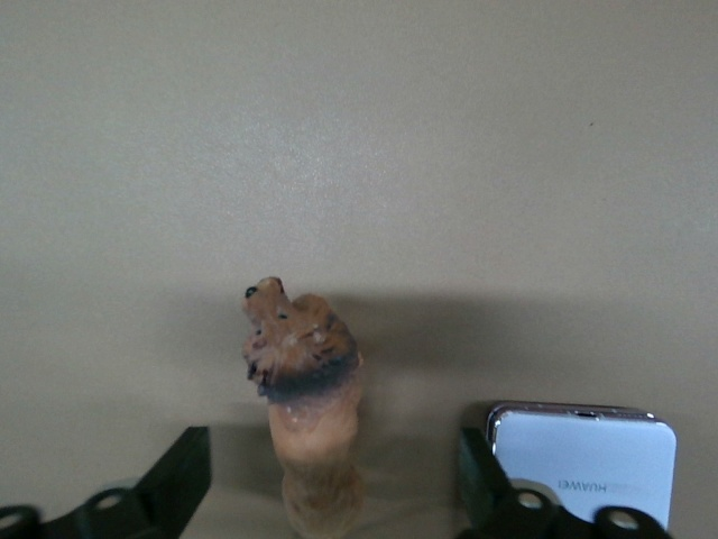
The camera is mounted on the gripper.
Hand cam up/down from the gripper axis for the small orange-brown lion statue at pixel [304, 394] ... Up.
